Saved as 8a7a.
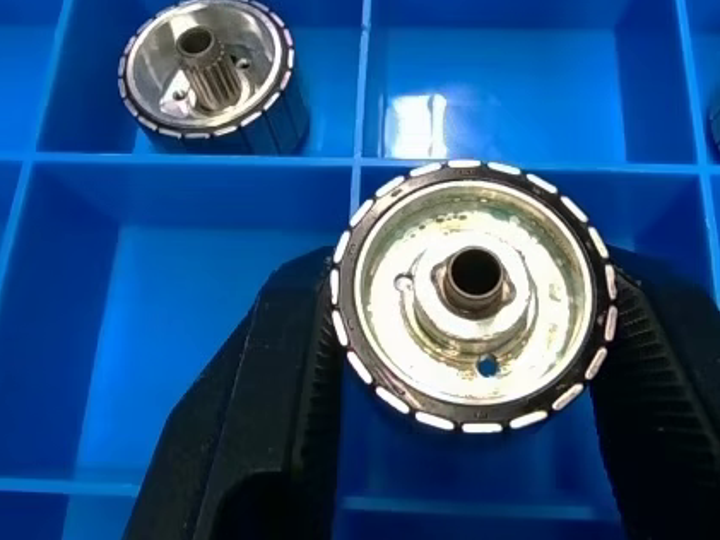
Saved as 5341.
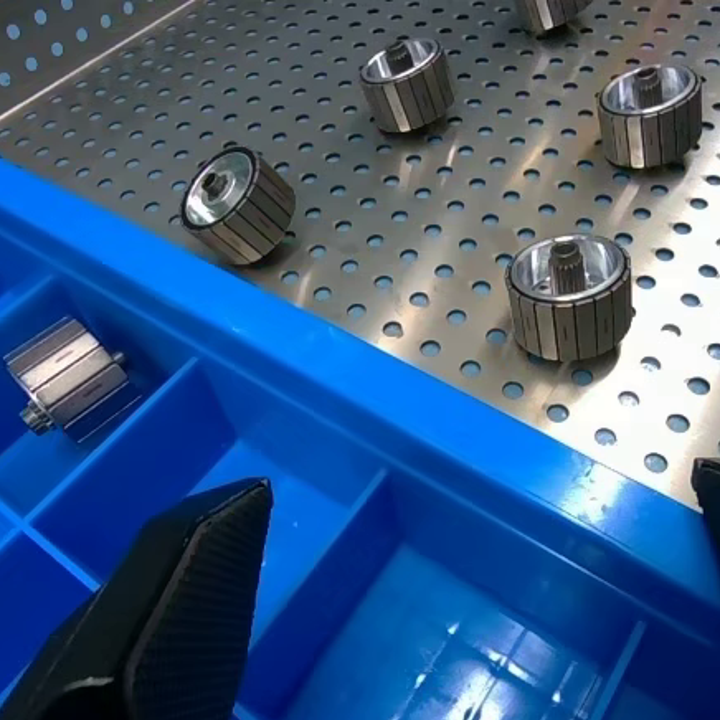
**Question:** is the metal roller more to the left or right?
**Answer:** Right.

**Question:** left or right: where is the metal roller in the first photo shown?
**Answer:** Right.

